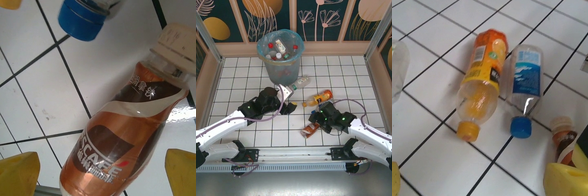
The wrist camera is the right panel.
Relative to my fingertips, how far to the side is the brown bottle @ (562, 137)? Right by 13.0 cm
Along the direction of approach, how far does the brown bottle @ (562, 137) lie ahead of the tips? Roughly 16.7 cm
